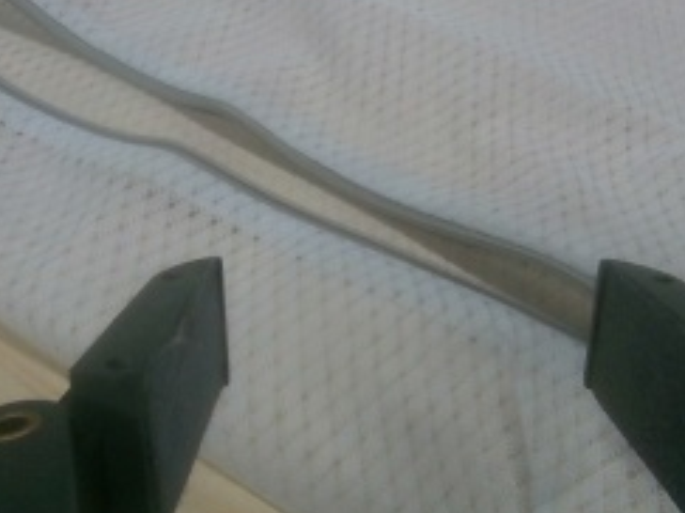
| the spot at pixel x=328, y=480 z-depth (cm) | 14.5 |
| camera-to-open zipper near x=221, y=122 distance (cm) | 21.0 |
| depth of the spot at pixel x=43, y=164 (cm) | 20.3 |
